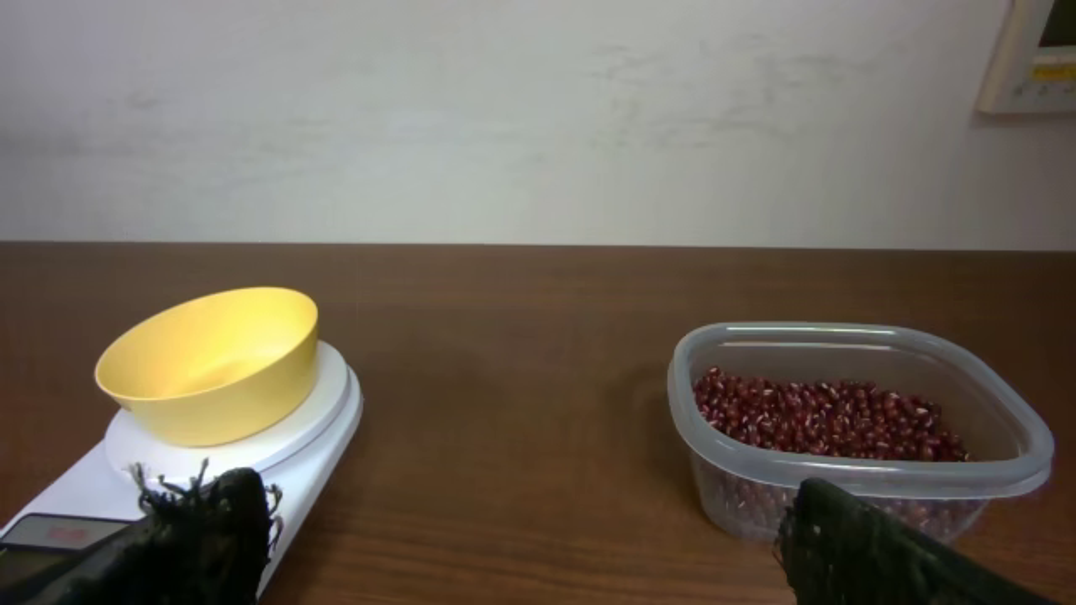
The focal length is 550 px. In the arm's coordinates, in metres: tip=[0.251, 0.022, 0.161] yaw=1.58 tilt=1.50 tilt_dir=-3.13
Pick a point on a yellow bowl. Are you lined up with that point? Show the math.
Yellow bowl: pixel (207, 370)
Going straight down, the gripper lands: below the image
Gap right in the image ≈ -0.229 m
Gap up in the image ≈ 0.228 m
Image right, in the arm's axes = (cos(yaw), sin(yaw)) = (cos(1.58), sin(1.58)) = (-0.009, 1.000)
Image up, in the arm's axes = (-sin(yaw), cos(yaw)) = (-1.000, -0.009)
Move = gap right * image right + gap up * image up = -0.229 * (-0.009, 1.000) + 0.228 * (-1.000, -0.009) = (-0.226, -0.231) m
Target = tip + move = (0.251, 0.022) + (-0.226, -0.231) = (0.025, -0.209) m
Distance to move = sqrt((-0.226)^2 + (-0.231)^2) = 0.323 m
Lined up (within 0.02 m)? 0.323 >= 0.02, so no
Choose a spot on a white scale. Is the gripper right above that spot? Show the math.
White scale: pixel (293, 452)
Going straight down, the gripper lands: below the image
Gap right in the image ≈ -0.148 m
Gap up in the image ≈ 0.164 m
Image right, in the arm's axes = (cos(yaw), sin(yaw)) = (cos(1.58), sin(1.58)) = (-0.009, 1.000)
Image up, in the arm's axes = (-sin(yaw), cos(yaw)) = (-1.000, -0.009)
Move = gap right * image right + gap up * image up = -0.148 * (-0.009, 1.000) + 0.164 * (-1.000, -0.009) = (-0.163, -0.149) m
Target = tip + move = (0.251, 0.022) + (-0.163, -0.149) = (0.088, -0.127) m
Distance to move = sqrt((-0.163)^2 + (-0.149)^2) = 0.221 m
Lined up (within 0.02 m)? 0.221 >= 0.02, so no
